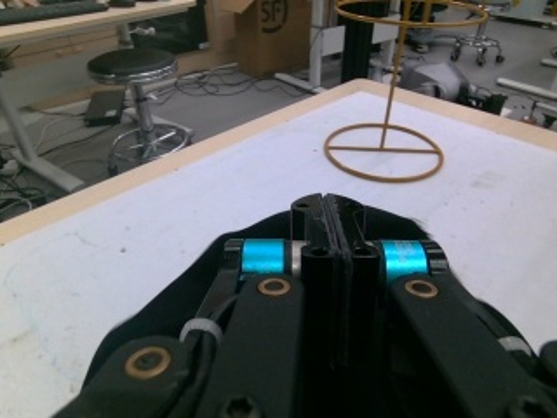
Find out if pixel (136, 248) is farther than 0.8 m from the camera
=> No
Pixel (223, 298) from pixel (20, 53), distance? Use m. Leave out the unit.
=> 2.30
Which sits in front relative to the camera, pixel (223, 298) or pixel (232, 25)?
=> pixel (223, 298)
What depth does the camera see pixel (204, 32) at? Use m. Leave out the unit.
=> 2.63
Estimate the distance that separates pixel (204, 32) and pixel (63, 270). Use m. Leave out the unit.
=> 2.65
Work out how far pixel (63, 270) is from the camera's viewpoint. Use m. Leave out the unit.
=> 0.34
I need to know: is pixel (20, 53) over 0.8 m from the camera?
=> Yes
